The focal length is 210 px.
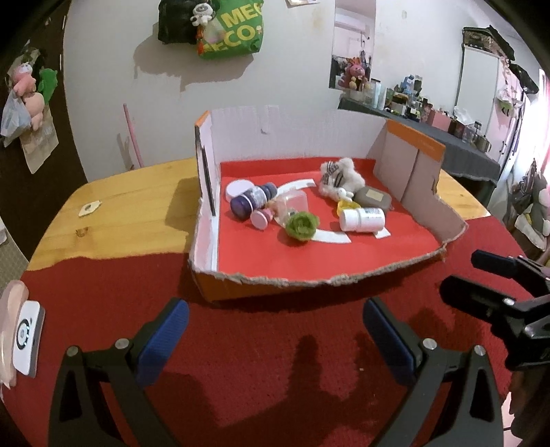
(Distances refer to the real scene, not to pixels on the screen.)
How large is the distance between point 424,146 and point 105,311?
0.412 m

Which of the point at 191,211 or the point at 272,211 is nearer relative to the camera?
the point at 272,211

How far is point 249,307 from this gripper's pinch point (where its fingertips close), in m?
0.043

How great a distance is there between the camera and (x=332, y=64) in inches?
36.59

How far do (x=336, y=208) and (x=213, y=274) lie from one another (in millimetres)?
185

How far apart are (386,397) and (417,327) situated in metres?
0.070

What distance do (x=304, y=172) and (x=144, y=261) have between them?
255mm

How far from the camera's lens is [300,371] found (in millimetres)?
126

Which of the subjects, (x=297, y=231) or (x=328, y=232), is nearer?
(x=297, y=231)

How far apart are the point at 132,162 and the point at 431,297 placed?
1.579 meters

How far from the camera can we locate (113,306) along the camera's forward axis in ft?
0.487

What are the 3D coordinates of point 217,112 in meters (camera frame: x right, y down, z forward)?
(-0.075, -0.164, 0.232)

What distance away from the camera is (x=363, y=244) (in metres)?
0.209

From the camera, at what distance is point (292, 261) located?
0.190m

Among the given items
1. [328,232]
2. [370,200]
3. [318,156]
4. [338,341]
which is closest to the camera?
[338,341]

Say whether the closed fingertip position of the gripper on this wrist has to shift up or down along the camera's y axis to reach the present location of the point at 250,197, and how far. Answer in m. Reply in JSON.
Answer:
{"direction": "up", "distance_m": 0.079}

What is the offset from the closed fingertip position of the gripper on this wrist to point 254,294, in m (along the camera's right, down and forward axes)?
(-0.015, 0.006, 0.017)

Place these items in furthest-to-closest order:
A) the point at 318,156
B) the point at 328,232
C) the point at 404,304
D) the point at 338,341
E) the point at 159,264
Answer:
the point at 318,156, the point at 328,232, the point at 159,264, the point at 404,304, the point at 338,341

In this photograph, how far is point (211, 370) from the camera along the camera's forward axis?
124mm

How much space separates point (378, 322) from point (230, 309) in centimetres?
11.4

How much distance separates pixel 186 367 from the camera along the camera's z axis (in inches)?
4.83

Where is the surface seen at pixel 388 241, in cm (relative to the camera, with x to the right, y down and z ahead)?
(12.5, 0.4, 21.1)

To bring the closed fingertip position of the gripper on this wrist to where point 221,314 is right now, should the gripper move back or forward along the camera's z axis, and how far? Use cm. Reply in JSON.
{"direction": "forward", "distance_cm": 2.6}

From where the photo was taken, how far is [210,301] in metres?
0.161

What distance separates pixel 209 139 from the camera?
225mm

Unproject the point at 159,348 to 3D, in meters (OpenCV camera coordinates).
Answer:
(-0.050, 0.047, 0.072)

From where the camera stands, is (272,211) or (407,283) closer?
(407,283)
